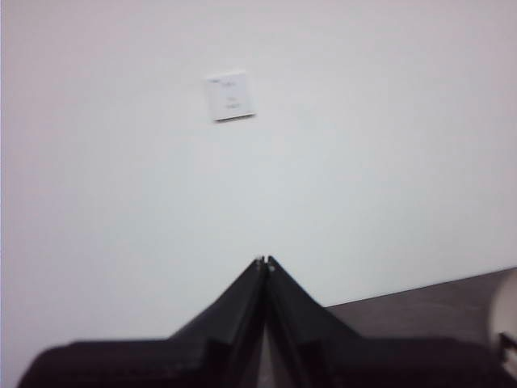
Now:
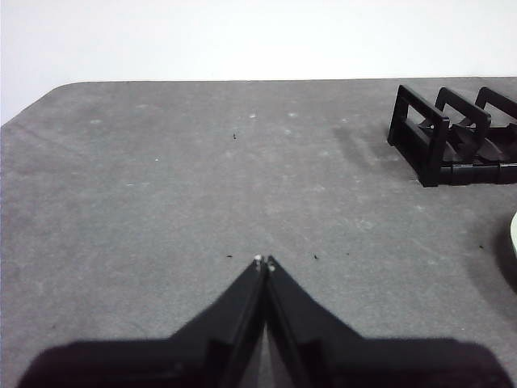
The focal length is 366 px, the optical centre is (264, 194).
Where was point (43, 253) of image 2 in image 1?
out of view
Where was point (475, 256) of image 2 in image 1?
out of view
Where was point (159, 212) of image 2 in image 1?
out of view
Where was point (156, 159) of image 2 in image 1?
out of view
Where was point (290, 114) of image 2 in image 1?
hidden
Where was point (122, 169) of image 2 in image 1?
out of view
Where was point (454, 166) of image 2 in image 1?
out of view
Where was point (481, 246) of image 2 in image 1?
out of view
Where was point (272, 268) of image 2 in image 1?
on the gripper
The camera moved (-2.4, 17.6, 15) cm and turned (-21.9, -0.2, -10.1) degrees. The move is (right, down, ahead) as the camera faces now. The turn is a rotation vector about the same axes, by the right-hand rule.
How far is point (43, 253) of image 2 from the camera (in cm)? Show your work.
Match in image 1: out of view, so can't triangulate
Depth ≈ 31.0 cm
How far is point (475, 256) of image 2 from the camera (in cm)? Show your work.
Match in image 1: out of view, so can't triangulate
Depth ≈ 30.7 cm
